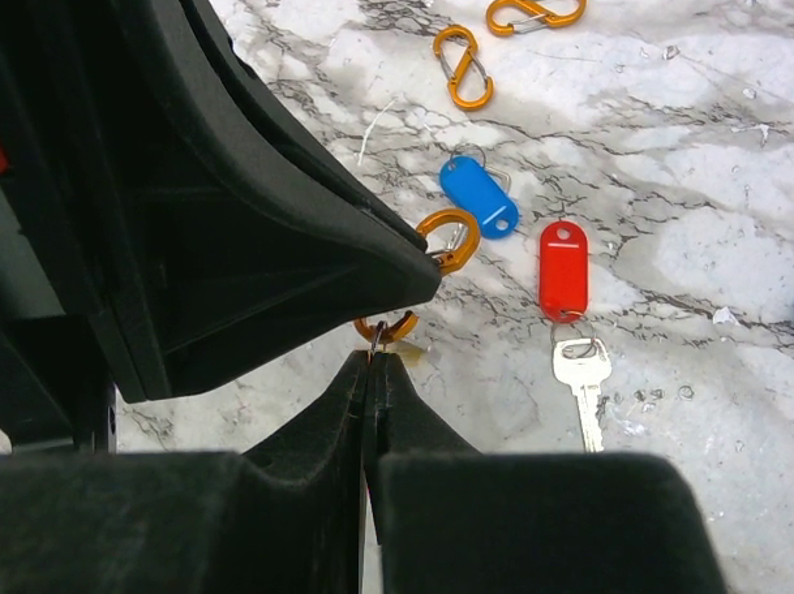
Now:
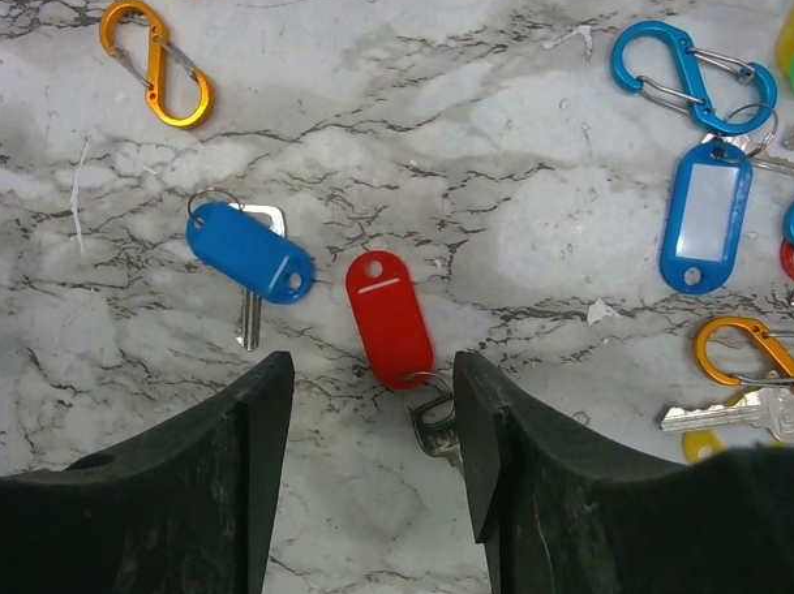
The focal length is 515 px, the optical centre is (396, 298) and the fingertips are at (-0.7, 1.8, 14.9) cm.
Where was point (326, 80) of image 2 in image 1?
[571, 108]
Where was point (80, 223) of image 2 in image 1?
[365, 146]
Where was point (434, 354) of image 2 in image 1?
[587, 306]
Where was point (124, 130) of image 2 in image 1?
[421, 100]
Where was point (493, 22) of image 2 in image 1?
[699, 106]
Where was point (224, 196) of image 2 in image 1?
[476, 156]
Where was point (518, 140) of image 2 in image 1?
[695, 182]
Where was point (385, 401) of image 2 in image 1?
[537, 330]
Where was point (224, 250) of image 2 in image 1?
[462, 189]
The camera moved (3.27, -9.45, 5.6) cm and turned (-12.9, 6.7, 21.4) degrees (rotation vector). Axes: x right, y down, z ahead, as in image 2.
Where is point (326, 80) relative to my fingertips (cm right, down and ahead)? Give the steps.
In image 1: (571, 108)
Lens distortion: small
Corrected for the turn = (571, 108) rotated by (12.9, -6.7, -21.4) degrees = (414, -76)
Parallax in y = -76 − 80 = -156 px
Pixels from centre = -76 − 298 = -374 px
Depth = (focal length × move down − pixels from centre × move ahead) ÷ parallax = (515 × (-9.45) − (-374) × 5.6) ÷ (-156) = (-4866.75 − (-2094.4)) ÷ (-156) = -2772.35 ÷ (-156) = 17.8 cm
Right of the camera = (x − centre x) × depth ÷ focal length = (326 − 396) × 17.8 ÷ 515 = -2.4 cm
Down from the camera = (y − centre y) × depth ÷ focal length = (80 − 298) × 17.8 ÷ 515 = -7.5 cm
Offset = (right, down, depth) − fingertips = (-2.4, -7.5, 17.8) − (-0.7, 1.8, 14.9) = (-1.7, -9.3, 2.9) cm
Between the fingers? no
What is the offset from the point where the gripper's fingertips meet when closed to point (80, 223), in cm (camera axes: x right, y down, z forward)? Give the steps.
In image 1: (365, 146)
Lens distortion: small
Corrected for the turn = (365, 146) rotated by (12.9, -6.7, -21.4) degrees = (216, 44)
Parallax in y = 44 − 223 = -179 px
Pixels from centre = 44 − 298 = -254 px
Depth = (focal length × move down − pixels from centre × move ahead) ÷ parallax = (515 × (-9.45) − (-254) × 5.6) ÷ (-179) = (-4866.75 − (-1422.4)) ÷ (-179) = -3444.35 ÷ (-179) = 19.2 cm
Right of the camera ≈ -11.9 cm
Down from the camera ≈ -2.8 cm
Offset = (right, down, depth) − fingertips = (-11.9, -2.8, 19.2) − (-0.7, 1.8, 14.9) = (-11.2, -4.6, 4.3) cm
Between the fingers? no
